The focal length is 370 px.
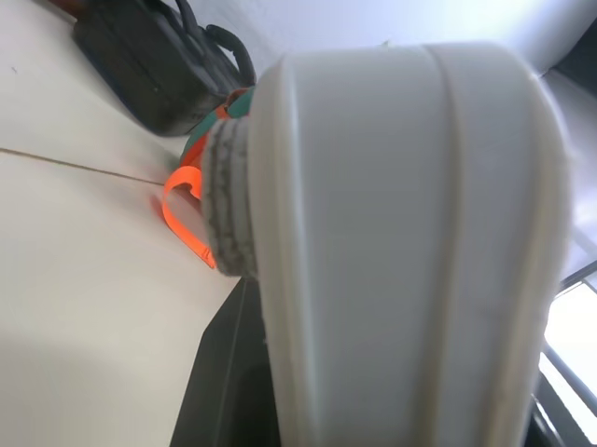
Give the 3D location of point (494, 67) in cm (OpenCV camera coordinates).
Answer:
(2.9, -2.3, 5.4)

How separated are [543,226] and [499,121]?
0.053 feet

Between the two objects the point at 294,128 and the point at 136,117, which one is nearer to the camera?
the point at 294,128

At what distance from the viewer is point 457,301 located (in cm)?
5.4

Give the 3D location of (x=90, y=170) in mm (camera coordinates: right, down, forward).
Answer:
(-166, -43, 291)

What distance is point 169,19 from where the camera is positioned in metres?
0.456

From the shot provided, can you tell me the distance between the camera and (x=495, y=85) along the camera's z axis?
0.172ft

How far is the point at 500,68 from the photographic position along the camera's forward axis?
0.054 metres

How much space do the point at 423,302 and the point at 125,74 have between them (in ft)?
1.592

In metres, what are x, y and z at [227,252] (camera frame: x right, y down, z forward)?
(-0.011, 0.004, 0.057)

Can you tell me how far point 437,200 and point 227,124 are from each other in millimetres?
34

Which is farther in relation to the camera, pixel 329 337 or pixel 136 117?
pixel 136 117

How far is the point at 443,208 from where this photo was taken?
5.2cm

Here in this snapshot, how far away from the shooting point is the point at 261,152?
0.052 m

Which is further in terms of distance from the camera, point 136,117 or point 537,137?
point 136,117

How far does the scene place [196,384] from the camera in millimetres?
60

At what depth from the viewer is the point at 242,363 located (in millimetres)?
60

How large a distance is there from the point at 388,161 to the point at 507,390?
41 mm

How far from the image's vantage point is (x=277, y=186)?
0.168 feet
